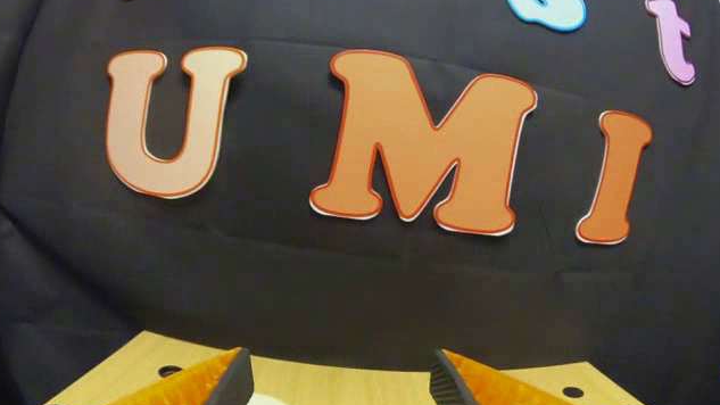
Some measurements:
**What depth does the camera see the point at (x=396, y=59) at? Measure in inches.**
24.2 inches

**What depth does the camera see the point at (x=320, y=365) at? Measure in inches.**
32.6 inches

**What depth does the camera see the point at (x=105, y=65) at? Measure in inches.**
23.6 inches

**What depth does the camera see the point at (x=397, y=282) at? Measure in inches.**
27.2 inches

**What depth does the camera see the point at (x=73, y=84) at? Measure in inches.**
23.5 inches

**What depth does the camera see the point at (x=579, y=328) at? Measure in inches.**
28.8 inches

